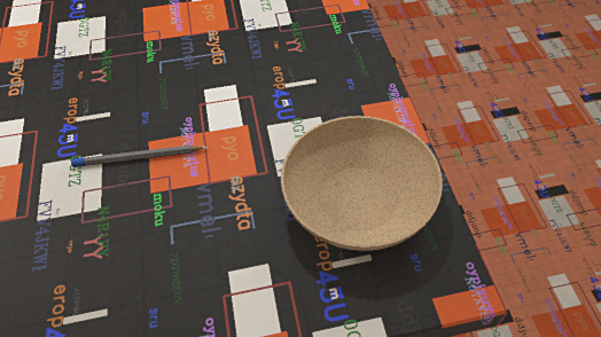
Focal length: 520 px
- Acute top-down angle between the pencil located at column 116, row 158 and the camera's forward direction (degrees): 85
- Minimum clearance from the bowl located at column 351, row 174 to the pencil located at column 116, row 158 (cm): 8.6
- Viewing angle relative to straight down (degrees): 37
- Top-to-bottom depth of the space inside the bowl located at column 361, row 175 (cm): 3.2
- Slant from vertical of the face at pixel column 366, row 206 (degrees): 90
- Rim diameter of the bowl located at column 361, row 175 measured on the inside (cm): 12.3
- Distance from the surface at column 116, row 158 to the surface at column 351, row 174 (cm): 20.7
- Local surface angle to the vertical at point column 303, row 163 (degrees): 43
